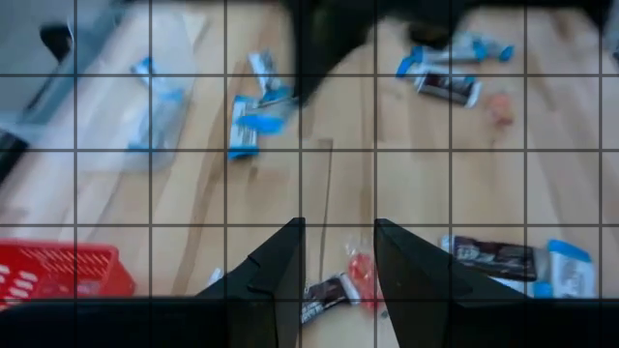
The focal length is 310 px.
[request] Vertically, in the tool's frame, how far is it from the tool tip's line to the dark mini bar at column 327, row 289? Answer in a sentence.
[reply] Move 4.8 inches down.
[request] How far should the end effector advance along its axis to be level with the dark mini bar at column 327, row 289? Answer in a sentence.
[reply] It's 4.6 inches.
